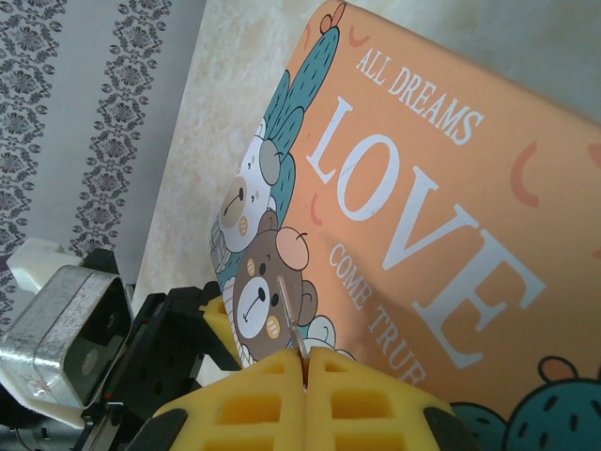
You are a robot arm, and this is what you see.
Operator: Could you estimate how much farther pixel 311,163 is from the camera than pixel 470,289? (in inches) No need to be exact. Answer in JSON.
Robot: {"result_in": 2}
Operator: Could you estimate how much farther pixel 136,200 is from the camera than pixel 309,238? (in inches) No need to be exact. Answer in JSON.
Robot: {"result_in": 21}
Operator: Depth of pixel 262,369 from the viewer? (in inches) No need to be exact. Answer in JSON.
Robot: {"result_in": 3}
